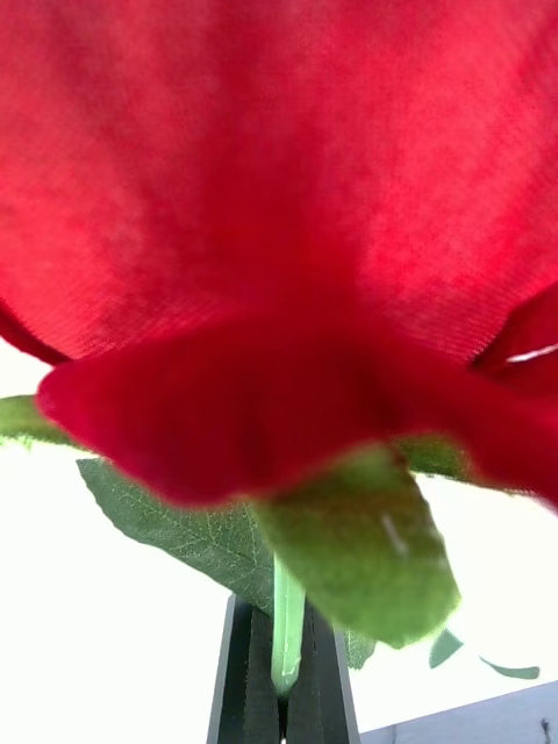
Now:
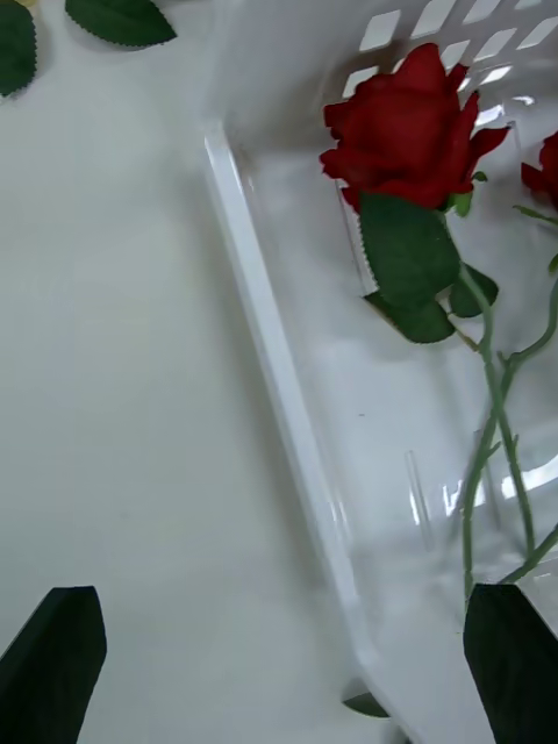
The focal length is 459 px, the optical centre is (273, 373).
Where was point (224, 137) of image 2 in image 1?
out of view
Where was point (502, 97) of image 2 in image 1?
out of view
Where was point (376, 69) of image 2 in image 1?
out of view
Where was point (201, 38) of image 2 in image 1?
out of view
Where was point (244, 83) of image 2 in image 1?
out of view
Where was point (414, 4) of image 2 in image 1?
out of view
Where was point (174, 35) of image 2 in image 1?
out of view
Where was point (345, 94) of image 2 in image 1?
out of view
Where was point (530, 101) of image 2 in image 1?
out of view
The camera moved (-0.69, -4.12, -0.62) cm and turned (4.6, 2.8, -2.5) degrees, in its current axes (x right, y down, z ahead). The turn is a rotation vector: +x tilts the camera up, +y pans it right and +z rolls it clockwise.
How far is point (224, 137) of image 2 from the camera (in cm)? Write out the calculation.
Same point in image 1: out of view, so can't triangulate
Estimated depth: about 22.6 cm
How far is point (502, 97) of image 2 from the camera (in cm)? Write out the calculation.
Same point in image 1: out of view, so can't triangulate
Estimated depth: about 26.1 cm
